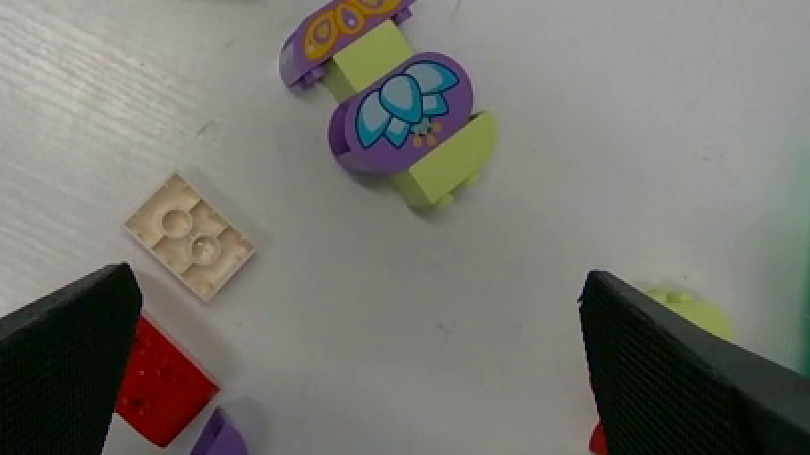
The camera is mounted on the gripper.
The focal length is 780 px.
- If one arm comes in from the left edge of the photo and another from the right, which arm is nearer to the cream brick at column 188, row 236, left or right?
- Left
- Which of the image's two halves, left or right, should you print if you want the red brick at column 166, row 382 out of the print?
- Right
